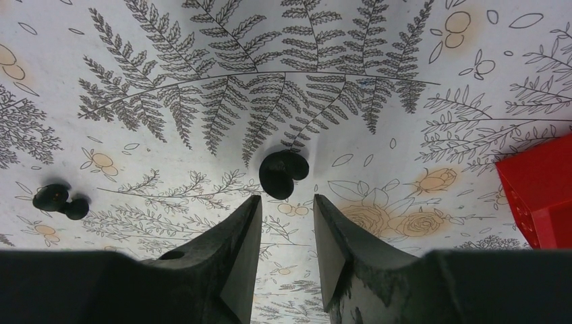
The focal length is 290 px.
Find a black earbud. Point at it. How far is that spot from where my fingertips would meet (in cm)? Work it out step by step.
Where the fingertips would meet: pixel (287, 201), depth ≈ 14.9 cm
Black earbud: pixel (284, 168), depth ≈ 15.0 cm
Forward = object depth - fingertip depth = 15.0 - 14.9 = 0.1 cm
Right of the fingertips ≈ -0.1 cm
Down from the fingertips ≈ -1.7 cm
Total distance = sqrt(forward^2 + right^2 + down^2) = sqrt(0.1^2 + (-0.1)^2 + (-1.7)^2) = 1.7 cm
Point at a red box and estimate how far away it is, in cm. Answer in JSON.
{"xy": [535, 172], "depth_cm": 13.4}
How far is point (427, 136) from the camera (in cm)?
14.2
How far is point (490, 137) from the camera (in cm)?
14.1
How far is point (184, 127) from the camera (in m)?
0.141
